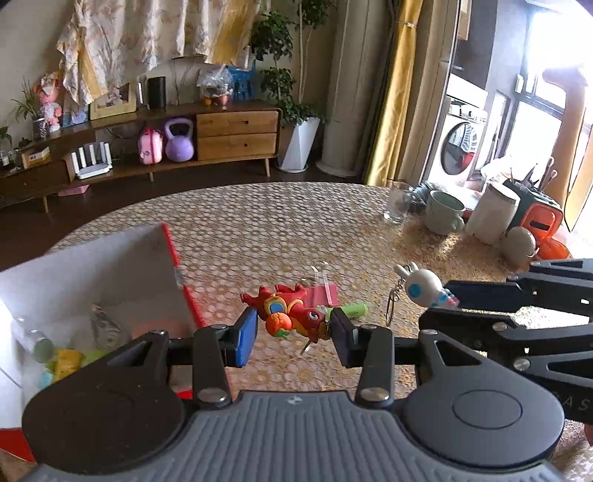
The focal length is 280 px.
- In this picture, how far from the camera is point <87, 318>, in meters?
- approximately 0.290 m
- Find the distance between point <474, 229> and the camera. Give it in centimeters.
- approximately 54.7 cm
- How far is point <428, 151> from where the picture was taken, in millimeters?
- approximately 1617 mm
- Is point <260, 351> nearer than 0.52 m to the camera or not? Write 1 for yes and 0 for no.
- 1
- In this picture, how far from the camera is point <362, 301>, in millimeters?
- approximately 384 mm
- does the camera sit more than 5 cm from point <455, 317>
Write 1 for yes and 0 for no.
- 1
